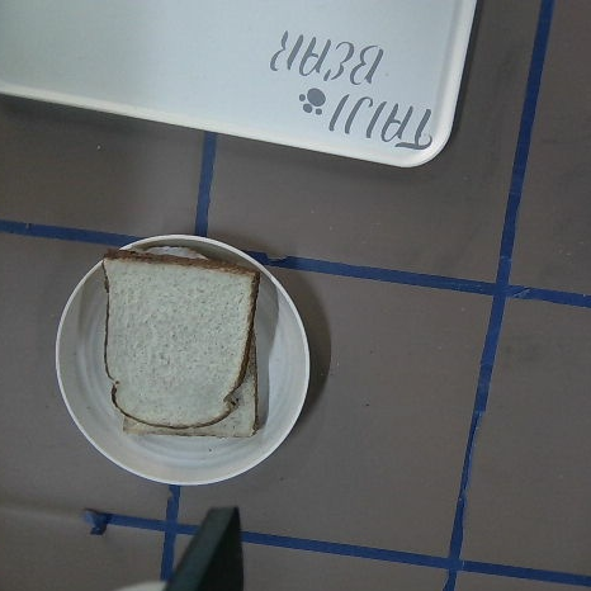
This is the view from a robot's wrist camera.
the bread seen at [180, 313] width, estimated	4.1 inches.
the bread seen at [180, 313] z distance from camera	17.3 inches.
